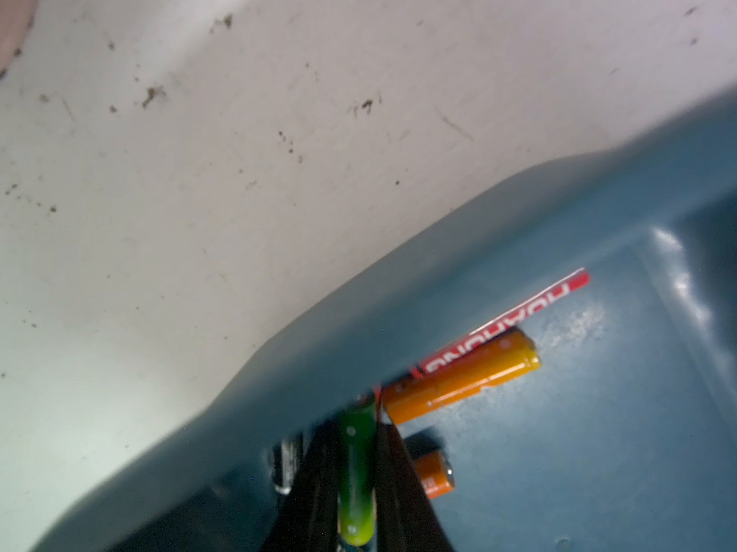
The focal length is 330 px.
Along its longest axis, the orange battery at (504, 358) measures 4.2 cm.
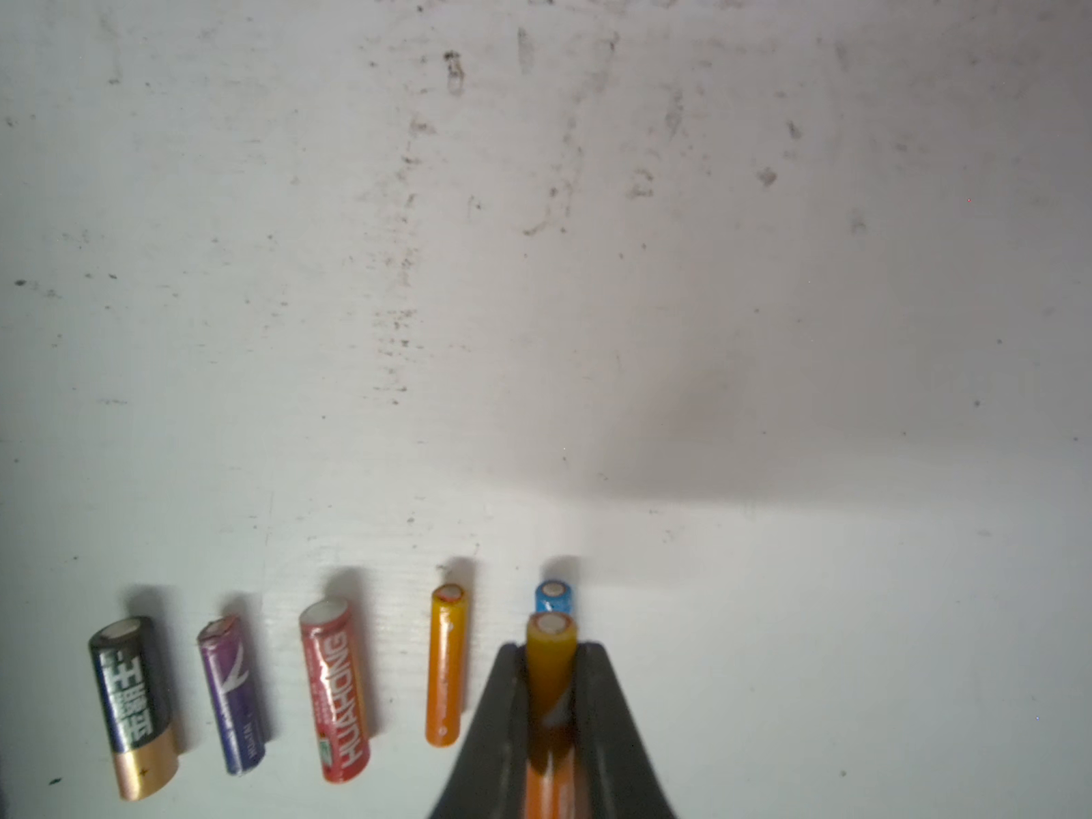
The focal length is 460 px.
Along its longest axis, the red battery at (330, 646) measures 4.8 cm.
